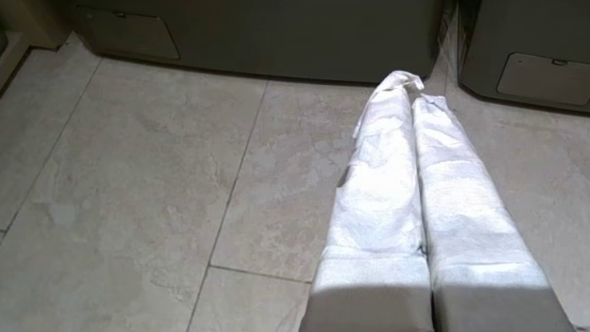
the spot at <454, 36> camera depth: 101 centimeters
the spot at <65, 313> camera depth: 85 centimeters
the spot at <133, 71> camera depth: 107 centimeters
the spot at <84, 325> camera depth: 84 centimeters
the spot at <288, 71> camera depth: 99 centimeters
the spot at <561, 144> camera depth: 89 centimeters
